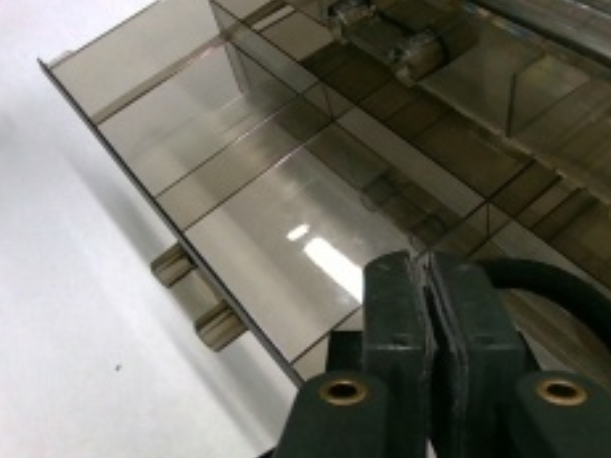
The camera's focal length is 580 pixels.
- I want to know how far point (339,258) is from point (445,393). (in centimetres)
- approximately 13.5 cm
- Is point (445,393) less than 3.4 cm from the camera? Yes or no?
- no
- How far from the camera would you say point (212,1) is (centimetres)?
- approximately 23.4 cm
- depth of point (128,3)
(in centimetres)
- approximately 36.5 cm
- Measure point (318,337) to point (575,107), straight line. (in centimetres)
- approximately 11.6 cm
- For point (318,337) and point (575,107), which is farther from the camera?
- point (318,337)
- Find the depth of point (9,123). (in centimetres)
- approximately 31.0 cm
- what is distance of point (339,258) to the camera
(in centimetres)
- approximately 21.3 cm
